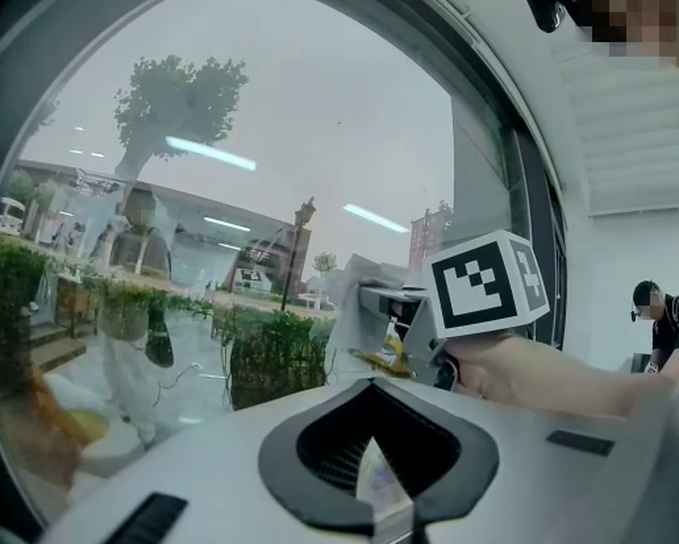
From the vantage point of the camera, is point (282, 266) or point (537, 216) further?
point (537, 216)

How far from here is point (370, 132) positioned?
602 mm

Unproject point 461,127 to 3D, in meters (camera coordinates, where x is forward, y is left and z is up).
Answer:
(0.830, -0.634, 0.810)

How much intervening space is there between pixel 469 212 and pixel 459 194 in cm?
10.1

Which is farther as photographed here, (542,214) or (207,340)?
(542,214)

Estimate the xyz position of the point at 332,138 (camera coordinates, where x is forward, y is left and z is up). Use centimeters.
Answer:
(55.2, 3.1, 40.7)

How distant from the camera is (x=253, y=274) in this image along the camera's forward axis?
1.580 ft

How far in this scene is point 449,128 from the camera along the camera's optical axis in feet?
2.574

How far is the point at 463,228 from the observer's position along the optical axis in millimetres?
786

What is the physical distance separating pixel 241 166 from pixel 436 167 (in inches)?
28.71

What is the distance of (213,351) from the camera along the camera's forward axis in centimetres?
43.8

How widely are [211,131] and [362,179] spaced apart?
45.6cm

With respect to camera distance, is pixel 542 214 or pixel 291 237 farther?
pixel 542 214

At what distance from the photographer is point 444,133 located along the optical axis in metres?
0.765

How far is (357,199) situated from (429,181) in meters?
0.361

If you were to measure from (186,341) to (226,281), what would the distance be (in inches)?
7.15

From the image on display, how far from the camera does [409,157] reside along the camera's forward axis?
66.8 cm

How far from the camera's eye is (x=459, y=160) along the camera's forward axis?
31.68 inches

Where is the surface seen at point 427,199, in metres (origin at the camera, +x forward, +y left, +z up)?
(0.701, -0.333, 0.287)

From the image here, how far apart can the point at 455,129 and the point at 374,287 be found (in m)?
1.103

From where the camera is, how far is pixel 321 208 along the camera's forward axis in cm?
54.4
